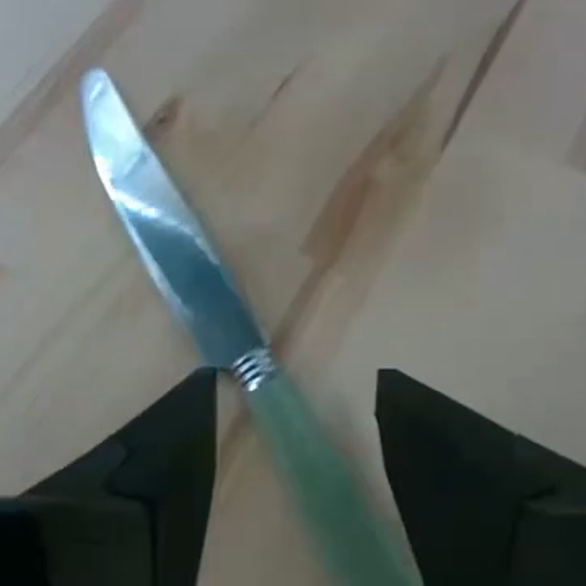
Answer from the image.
### Estimate how far the green-handled knife at (189, 279) sits to the left or right of the gripper tips. Reply in plain English.
2.7 cm to the left.

### Can you tell how far the green-handled knife at (189, 279) is from the camera? Reply in plain English.
Depth: 14.9 cm.

### In the gripper frame, where vertically is the green-handled knife at (189, 279) compared with the gripper's line of pointing? Reply in plain English.
Estimate: 1.0 cm up.

